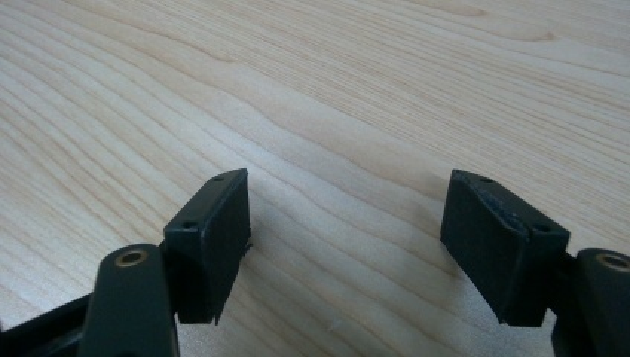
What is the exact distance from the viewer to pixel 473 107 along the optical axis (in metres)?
0.134

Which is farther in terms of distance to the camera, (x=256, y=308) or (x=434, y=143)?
(x=434, y=143)

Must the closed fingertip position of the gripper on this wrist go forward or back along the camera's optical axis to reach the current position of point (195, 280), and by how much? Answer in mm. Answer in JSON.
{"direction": "back", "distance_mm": 46}

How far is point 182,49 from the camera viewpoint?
15.2cm

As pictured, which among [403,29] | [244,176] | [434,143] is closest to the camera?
[244,176]

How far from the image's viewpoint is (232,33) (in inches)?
6.19

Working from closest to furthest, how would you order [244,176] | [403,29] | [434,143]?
[244,176] → [434,143] → [403,29]

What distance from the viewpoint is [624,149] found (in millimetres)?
124

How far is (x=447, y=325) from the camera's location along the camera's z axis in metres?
0.094

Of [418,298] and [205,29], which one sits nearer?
[418,298]

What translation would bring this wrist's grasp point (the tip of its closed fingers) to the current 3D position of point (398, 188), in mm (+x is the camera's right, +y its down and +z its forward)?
(22, -5, 3)

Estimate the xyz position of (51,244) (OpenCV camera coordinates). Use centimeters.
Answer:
(-8.7, 2.2, 10.6)

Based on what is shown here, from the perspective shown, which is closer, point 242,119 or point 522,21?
point 242,119

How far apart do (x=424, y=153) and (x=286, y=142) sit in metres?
0.053

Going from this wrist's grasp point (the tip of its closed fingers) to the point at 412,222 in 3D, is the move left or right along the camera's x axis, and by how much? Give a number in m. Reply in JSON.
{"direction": "right", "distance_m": 0.025}

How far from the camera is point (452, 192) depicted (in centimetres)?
8.8

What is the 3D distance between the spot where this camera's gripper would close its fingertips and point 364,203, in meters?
0.009

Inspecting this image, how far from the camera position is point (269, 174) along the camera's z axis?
0.119 m

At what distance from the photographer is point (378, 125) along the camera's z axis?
0.129m

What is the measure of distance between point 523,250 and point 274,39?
0.137 meters

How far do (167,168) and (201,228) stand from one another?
67 millimetres

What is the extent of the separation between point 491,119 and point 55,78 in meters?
0.190

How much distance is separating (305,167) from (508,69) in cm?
10.5

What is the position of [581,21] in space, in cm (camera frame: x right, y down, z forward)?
(13.4, -7.9, 16.0)

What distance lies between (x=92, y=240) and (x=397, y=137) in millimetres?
115

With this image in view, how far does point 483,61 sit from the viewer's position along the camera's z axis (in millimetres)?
147

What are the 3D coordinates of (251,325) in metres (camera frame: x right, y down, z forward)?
(-0.018, 0.043, 0.094)
